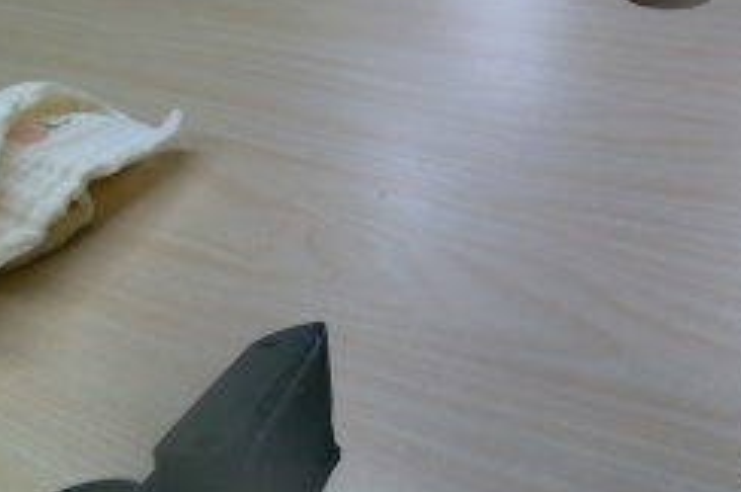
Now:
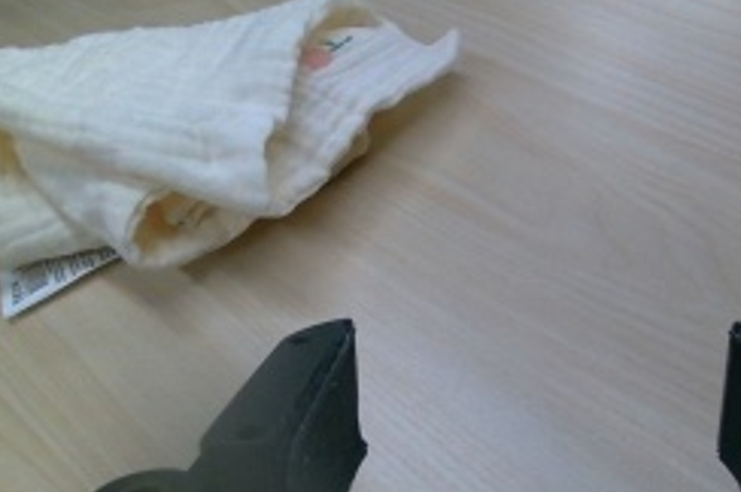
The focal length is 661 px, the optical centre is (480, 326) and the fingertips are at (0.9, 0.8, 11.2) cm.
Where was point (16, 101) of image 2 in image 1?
out of view
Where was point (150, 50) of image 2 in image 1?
out of view
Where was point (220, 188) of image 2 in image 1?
out of view
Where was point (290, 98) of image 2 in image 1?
out of view
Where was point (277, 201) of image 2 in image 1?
out of view
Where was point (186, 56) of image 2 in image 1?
out of view
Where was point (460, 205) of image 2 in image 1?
[185, 252]
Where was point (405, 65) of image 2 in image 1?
[125, 139]
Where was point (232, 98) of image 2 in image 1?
out of view
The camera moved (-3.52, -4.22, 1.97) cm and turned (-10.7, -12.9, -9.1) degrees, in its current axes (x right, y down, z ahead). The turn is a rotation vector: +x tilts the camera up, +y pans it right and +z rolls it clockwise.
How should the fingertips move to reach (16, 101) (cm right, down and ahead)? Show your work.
In image 1: out of view, so can't triangulate
Estimated depth ~ 20.3 cm
Right of the camera ~ -14.4 cm
Down from the camera ~ -7.0 cm
From the fingertips = (right, down, depth) - fingertips = (-14.4, -7.0, 20.3) - (0.9, 0.8, 11.2) = (-15.3, -7.8, 9.1) cm
Is that point where the fingertips would close? no
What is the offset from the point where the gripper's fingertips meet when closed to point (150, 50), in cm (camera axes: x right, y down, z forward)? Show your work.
In image 1: out of view, so can't triangulate
Estimated depth ~ 22.7 cm
Right of the camera = (x - centre x) * depth / focal length = (150 - 480) * 22.7 / 661 = -11.3 cm
Down from the camera = (y - centre y) * depth / focal length = (50 - 326) * 22.7 / 661 = -9.5 cm
From the fingertips = (right, down, depth) - fingertips = (-11.3, -9.5, 22.7) - (0.9, 0.8, 11.2) = (-12.2, -10.3, 11.5) cm
Is that point where the fingertips would close? no
